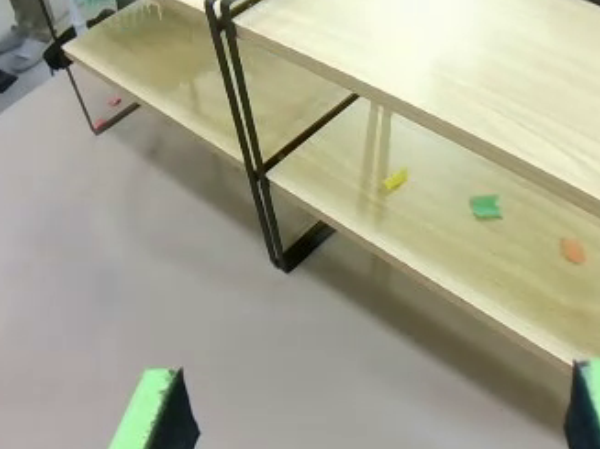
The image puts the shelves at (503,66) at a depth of 44.2 cm.
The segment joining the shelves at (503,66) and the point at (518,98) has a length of 3.4 cm.
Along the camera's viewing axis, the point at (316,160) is 65.7 cm out.
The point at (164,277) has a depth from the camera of 78.8 cm.
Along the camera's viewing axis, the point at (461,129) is 40.8 cm out.
